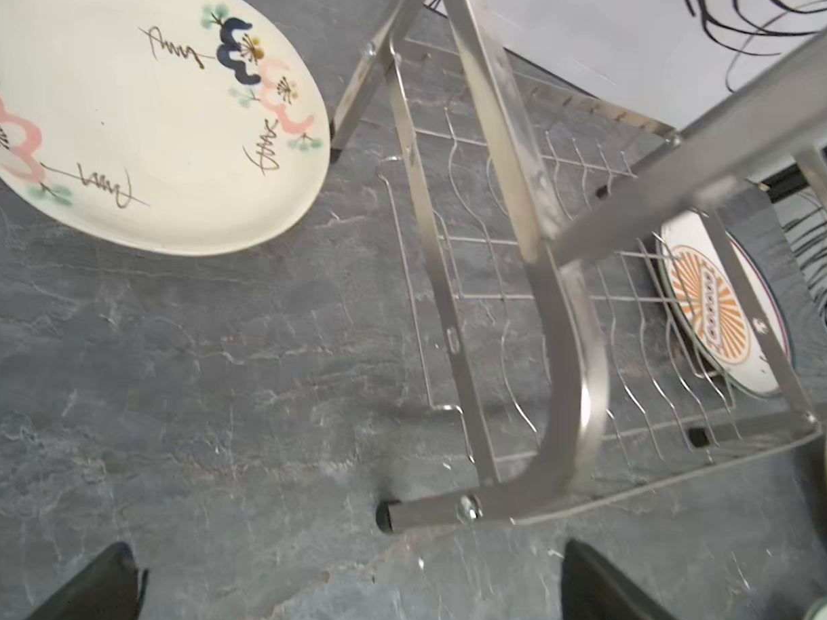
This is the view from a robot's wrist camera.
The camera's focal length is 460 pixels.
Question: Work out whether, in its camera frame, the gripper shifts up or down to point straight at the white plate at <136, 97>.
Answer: Up

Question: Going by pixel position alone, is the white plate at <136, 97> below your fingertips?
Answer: No

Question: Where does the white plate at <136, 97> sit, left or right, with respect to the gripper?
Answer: Left

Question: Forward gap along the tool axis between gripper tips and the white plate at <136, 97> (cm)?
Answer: 23 centimeters

